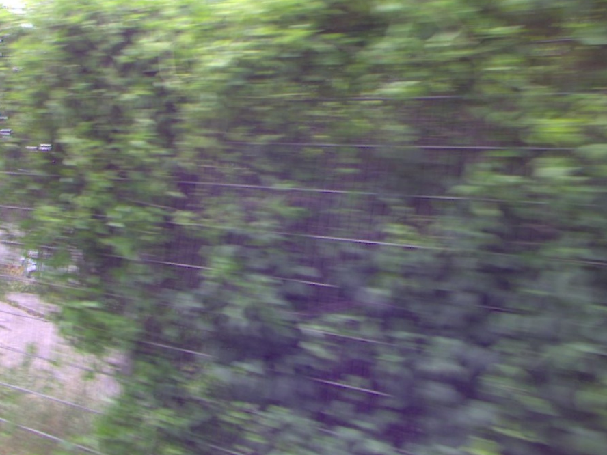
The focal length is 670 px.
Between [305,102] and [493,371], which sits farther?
[305,102]

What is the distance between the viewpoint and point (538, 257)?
302 cm

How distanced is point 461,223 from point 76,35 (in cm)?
212

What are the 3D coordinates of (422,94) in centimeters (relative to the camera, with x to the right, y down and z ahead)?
(49, -53, 287)

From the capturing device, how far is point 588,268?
8.11 feet

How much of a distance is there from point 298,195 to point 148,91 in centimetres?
90

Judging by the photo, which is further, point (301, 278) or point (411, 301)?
point (301, 278)

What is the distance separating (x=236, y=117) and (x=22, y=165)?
1.55 meters

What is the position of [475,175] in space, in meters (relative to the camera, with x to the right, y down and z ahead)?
(0.64, -0.18, 2.61)

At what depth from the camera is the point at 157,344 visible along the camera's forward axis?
3312 mm

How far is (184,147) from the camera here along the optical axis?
3282 mm

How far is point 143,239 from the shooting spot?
132 inches

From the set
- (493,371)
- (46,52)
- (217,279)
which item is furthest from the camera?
(46,52)

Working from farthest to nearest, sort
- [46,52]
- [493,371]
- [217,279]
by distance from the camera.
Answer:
[46,52] > [217,279] > [493,371]

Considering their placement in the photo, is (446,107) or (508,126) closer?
(508,126)

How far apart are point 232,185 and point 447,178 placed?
106 cm

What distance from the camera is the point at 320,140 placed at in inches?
138

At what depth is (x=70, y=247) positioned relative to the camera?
366cm

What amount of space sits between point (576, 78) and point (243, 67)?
1.37 meters

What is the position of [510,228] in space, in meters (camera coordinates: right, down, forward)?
(0.80, 0.01, 2.70)

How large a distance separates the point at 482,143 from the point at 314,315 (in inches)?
37.8

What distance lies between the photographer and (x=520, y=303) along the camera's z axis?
2.60m

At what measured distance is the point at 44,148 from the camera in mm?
3837
